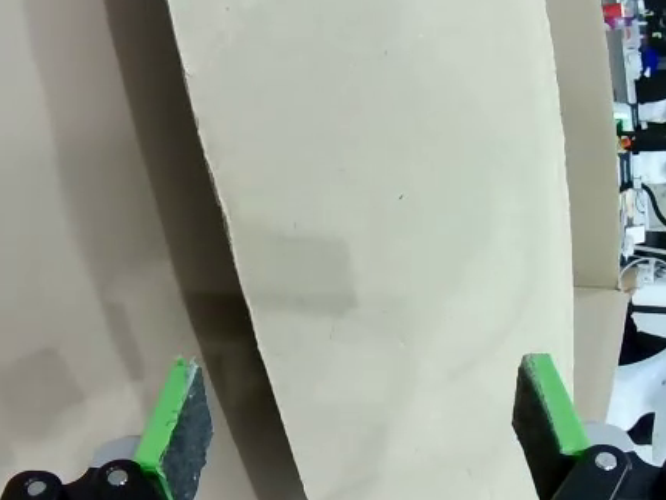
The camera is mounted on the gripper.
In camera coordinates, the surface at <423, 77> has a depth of 17 centimetres.
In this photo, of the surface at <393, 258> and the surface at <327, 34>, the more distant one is the surface at <393, 258>.
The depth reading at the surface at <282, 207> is 16 centimetres.
